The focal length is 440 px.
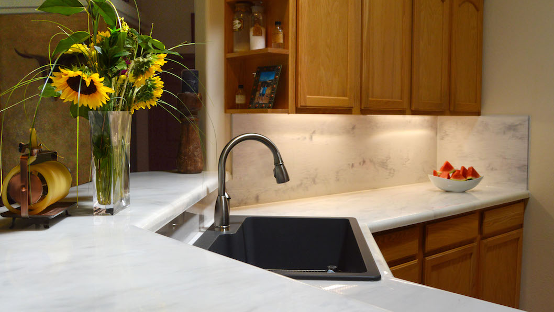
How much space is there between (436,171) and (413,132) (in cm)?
38

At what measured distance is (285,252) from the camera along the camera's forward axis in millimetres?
1729

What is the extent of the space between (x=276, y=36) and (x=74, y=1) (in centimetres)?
107

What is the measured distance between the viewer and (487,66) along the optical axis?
9.94 ft

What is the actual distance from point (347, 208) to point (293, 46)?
846mm

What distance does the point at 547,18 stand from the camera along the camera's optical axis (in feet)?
8.86

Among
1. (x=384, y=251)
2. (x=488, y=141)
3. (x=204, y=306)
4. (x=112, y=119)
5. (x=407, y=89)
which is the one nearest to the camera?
(x=204, y=306)

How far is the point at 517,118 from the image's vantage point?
286 cm

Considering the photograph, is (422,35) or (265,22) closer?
(265,22)

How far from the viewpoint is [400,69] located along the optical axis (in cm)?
248

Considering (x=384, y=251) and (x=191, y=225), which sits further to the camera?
(x=384, y=251)

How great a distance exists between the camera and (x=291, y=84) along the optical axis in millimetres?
1961

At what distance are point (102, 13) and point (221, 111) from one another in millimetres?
1122

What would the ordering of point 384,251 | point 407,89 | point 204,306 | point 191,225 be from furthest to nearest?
1. point 407,89
2. point 384,251
3. point 191,225
4. point 204,306

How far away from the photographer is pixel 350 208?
2201mm

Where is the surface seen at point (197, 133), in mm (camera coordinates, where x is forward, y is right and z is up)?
(1957, -355, 103)

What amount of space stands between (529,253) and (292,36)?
7.07ft

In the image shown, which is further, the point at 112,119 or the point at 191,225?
the point at 191,225

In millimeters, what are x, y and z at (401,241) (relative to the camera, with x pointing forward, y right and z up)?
(2036, 580, -396)

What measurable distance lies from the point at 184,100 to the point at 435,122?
2.08 m

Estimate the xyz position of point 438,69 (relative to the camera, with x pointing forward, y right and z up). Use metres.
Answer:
(2.70, 1.00, 0.54)

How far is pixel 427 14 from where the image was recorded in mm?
2602

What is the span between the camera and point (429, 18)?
262 cm
